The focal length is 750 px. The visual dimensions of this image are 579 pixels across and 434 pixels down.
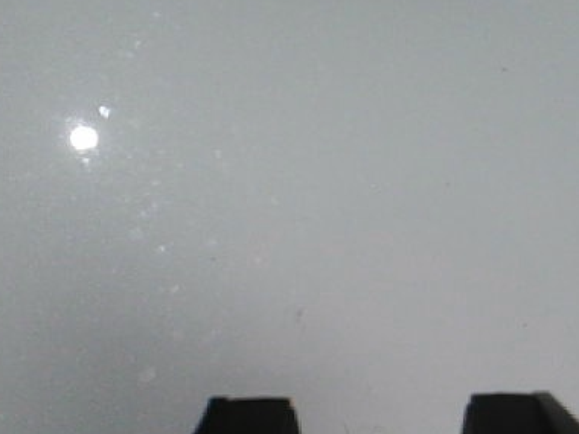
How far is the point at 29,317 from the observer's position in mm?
332

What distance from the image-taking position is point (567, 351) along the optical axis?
0.344m

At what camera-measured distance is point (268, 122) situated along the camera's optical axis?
38.6 centimetres

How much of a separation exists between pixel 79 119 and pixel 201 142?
5.8cm

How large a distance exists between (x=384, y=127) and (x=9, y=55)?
7.41 inches

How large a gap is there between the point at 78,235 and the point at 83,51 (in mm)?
102

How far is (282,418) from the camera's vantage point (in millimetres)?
103

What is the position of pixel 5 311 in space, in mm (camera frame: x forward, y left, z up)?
(333, 120, -40)

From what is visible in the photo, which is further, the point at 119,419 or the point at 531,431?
the point at 119,419

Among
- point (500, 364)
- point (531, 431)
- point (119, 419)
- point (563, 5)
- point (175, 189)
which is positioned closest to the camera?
point (531, 431)

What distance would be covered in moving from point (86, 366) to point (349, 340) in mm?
113

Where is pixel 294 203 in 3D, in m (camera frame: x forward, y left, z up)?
(0.367, -0.003, 0.007)

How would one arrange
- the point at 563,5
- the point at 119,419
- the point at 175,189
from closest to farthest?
the point at 119,419, the point at 175,189, the point at 563,5

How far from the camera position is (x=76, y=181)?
0.363 meters

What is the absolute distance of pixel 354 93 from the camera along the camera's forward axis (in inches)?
15.71

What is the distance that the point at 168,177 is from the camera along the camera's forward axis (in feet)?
1.205

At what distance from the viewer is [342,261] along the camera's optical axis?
0.355 m

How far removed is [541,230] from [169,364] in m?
0.193

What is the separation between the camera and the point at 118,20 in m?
0.406

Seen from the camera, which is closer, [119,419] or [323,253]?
[119,419]

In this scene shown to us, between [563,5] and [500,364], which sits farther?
[563,5]

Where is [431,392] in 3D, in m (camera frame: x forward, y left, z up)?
(0.330, -0.064, -0.079)

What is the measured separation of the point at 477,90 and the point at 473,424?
330mm
